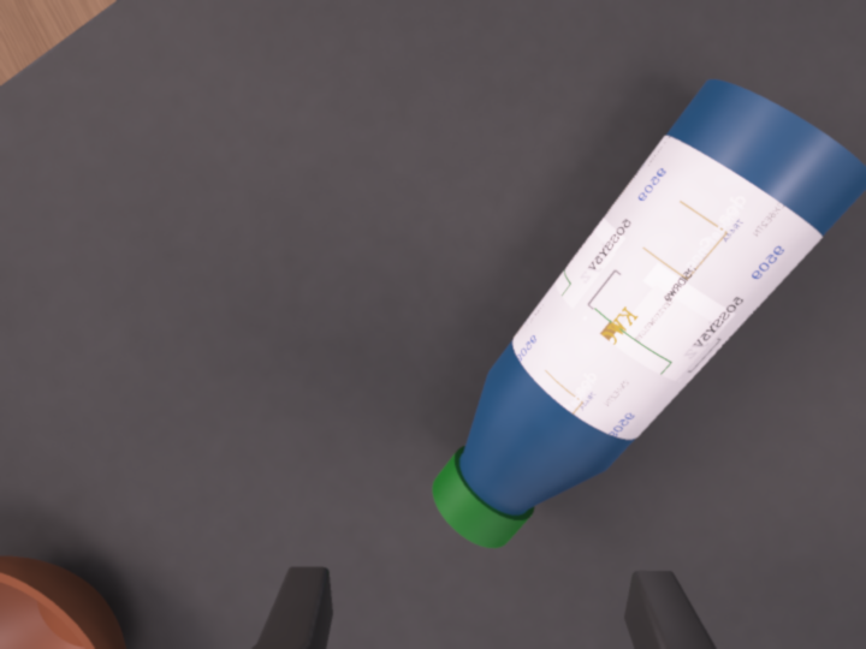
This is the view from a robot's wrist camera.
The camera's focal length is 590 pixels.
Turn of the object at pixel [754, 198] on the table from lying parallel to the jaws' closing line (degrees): 58
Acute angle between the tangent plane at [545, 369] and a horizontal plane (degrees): 35
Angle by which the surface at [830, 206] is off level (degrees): 40
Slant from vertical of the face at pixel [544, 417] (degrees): 75
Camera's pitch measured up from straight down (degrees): 22
